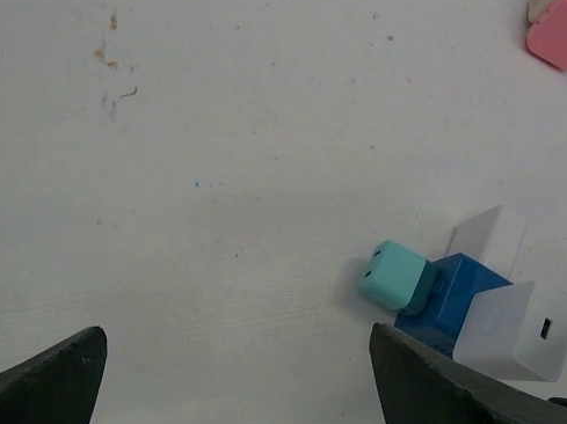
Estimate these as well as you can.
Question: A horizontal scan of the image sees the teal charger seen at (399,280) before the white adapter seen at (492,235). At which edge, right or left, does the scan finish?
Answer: Right.

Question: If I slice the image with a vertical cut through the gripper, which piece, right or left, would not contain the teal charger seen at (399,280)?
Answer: Left.

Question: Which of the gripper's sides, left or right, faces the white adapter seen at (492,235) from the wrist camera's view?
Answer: Right.

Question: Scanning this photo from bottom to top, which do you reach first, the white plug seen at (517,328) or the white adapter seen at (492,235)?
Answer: The white plug.

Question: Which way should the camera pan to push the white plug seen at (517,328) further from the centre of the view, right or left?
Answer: Left.

